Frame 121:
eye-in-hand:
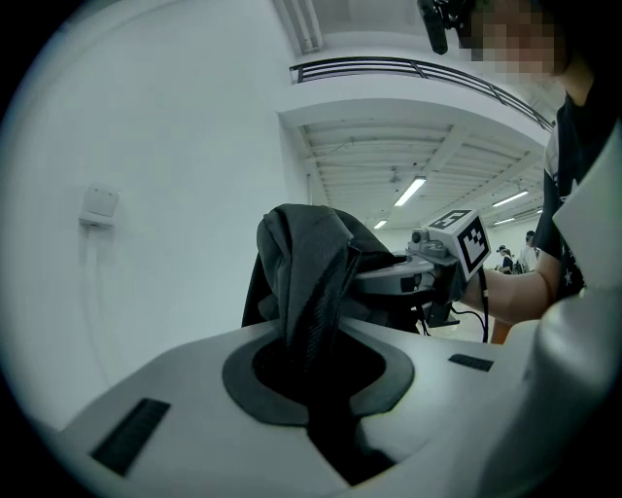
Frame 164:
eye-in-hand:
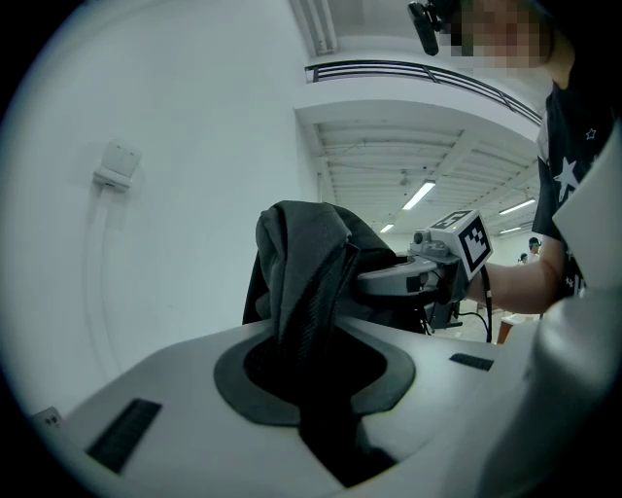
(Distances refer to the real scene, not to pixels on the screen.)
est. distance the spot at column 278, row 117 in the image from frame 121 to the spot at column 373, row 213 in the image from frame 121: 4.14 metres
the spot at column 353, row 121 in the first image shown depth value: 1.30 metres
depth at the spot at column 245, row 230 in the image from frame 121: 0.65 metres
